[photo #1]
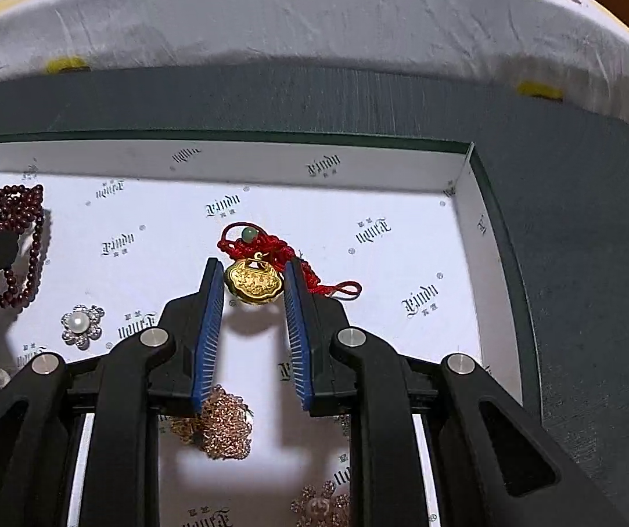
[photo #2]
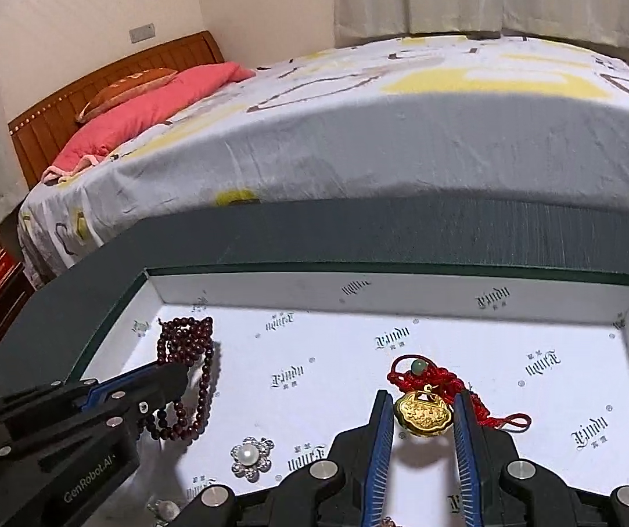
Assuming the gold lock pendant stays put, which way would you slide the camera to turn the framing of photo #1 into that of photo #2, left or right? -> Left
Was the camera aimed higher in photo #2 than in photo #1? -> Yes
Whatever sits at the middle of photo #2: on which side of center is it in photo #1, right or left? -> Left
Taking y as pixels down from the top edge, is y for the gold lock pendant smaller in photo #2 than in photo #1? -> No
